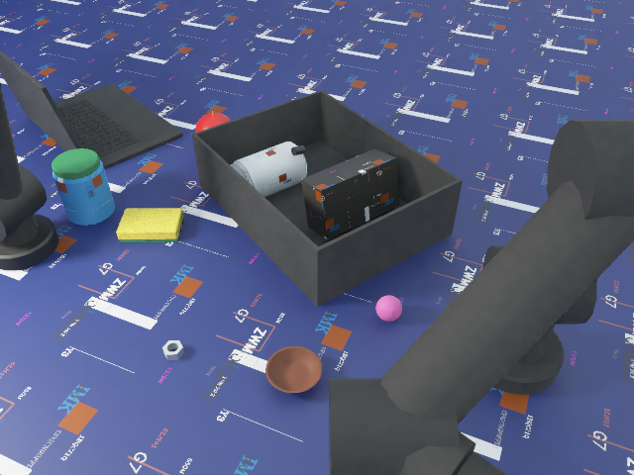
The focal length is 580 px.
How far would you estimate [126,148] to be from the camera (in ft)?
4.093

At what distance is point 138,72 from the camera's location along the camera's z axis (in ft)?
5.087

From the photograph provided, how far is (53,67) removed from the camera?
1.574m

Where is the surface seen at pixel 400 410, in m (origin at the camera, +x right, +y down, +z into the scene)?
(0.073, 0.152, 0.511)

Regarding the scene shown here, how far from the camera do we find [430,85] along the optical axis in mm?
1492

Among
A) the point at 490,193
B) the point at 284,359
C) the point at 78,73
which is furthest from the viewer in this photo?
the point at 78,73

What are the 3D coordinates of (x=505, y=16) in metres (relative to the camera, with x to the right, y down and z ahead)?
(0.599, -0.703, 1.849)

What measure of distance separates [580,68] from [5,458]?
61.39 inches

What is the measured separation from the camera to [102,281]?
0.965m

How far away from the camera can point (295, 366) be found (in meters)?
0.831

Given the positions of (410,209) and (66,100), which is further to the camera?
(66,100)

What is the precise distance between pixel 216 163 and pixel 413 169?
35.6 cm

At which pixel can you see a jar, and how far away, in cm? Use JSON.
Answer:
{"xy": [83, 186], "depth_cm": 101.4}

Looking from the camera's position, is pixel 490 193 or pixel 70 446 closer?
pixel 70 446

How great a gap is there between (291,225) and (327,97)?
1.371ft

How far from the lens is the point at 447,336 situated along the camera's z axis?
1.688ft

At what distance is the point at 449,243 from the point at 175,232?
1.586 feet

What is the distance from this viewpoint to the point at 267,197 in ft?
3.715

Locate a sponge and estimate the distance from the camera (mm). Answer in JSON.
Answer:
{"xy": [151, 225], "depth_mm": 1035}
